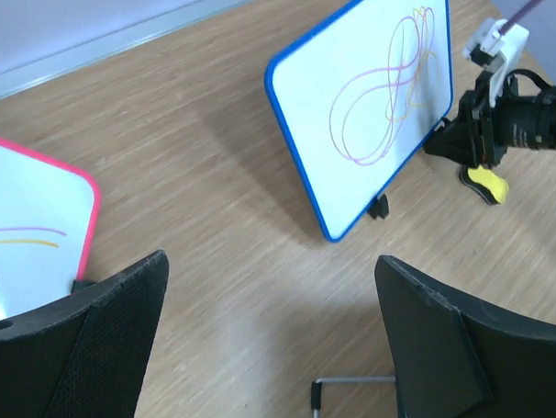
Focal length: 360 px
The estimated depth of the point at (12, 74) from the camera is 14.2 inches.
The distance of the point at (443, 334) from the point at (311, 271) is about 12.6 inches.
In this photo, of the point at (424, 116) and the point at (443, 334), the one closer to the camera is the point at (443, 334).
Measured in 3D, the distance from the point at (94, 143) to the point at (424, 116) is 15.5 inches.
